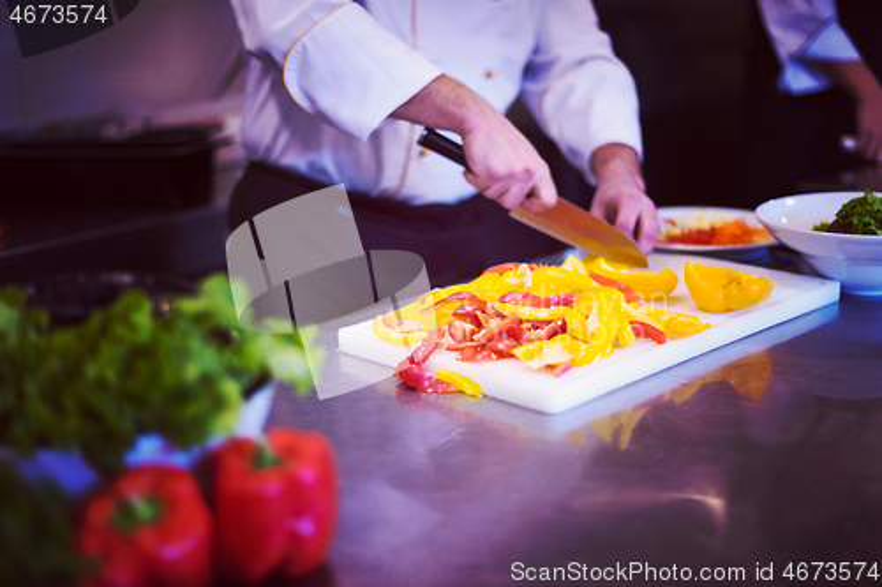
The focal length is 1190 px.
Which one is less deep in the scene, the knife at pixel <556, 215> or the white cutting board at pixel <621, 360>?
the white cutting board
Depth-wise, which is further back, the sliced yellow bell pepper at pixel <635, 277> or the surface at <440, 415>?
the sliced yellow bell pepper at pixel <635, 277>
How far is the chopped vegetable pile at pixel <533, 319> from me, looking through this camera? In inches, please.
43.4 in
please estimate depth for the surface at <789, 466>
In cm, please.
90.0 cm
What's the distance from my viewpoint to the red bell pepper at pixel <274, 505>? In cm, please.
71.8 cm
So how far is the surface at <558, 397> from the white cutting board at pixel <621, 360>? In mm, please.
89 mm
